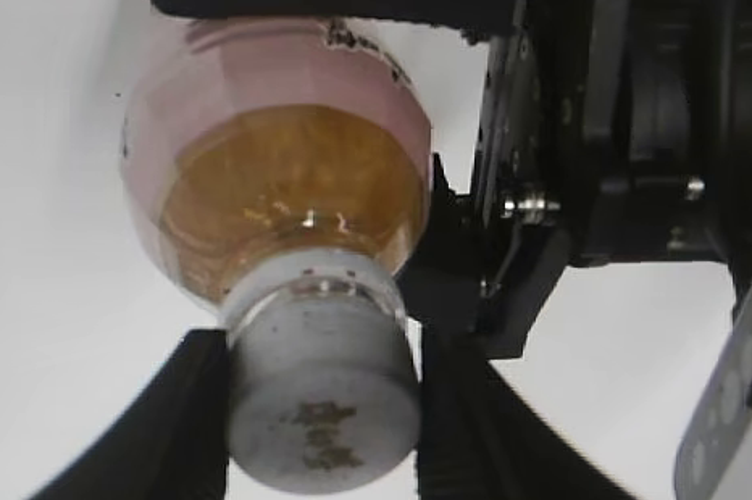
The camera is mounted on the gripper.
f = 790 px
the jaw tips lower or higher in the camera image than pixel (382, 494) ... higher
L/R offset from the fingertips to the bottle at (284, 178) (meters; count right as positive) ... -0.006
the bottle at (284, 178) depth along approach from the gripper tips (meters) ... 0.024
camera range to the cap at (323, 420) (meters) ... 0.107
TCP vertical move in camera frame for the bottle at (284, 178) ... up
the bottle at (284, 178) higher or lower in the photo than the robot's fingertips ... higher
